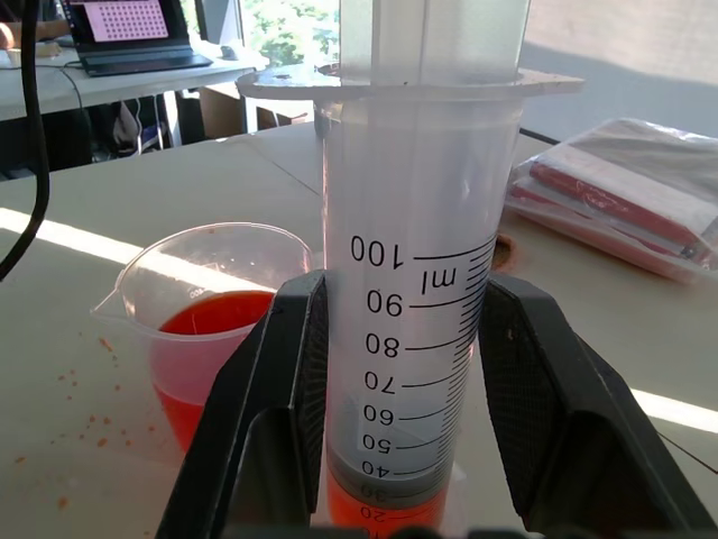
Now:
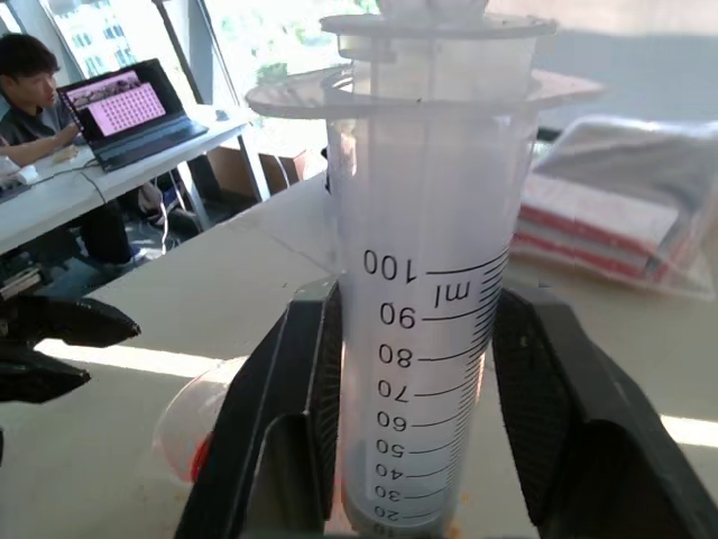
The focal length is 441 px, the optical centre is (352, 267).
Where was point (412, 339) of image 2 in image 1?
moved
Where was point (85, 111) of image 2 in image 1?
[80, 8]
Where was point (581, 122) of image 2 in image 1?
[616, 119]
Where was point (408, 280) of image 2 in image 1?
moved
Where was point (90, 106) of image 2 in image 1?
[86, 4]
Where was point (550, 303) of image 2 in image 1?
on the gripper
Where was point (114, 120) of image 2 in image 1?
[110, 28]
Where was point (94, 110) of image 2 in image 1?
[90, 10]
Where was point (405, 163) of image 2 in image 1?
moved
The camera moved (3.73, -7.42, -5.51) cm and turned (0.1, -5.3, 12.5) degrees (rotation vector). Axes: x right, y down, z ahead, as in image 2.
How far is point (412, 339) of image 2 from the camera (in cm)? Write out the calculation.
Same point in image 1: it moved, so can't triangulate
Depth ≈ 8.5 cm
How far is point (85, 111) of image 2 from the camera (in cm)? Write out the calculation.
Same point in image 1: (80, 8)
Lens distortion: small
With the camera's turn undone = (80, 8) rotated by (-0.1, 5.3, -12.5) degrees = (88, 80)
Shift in y = 80 − 111 = -31 px
Pixels from centre = 80 − 267 = -187 px
Depth = (focal length × move down − pixels from centre × move ahead) ÷ shift = (441 × (-7.42) − (-187) × (-5.51)) ÷ (-31) = (-3272.22 − 1030.37) ÷ (-31) = -4302.59 ÷ (-31) = 138.8 cm
